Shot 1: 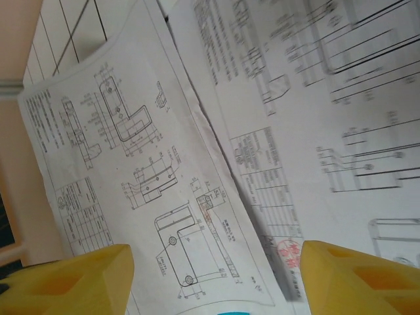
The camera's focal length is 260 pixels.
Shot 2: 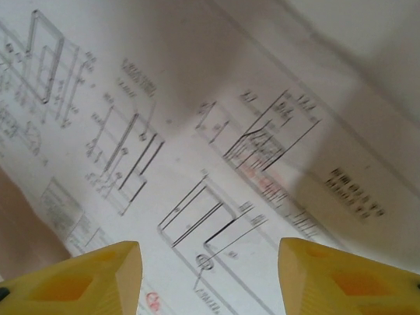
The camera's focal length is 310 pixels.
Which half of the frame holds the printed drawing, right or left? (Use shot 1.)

right

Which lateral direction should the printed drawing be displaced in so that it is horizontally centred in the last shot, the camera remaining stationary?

right

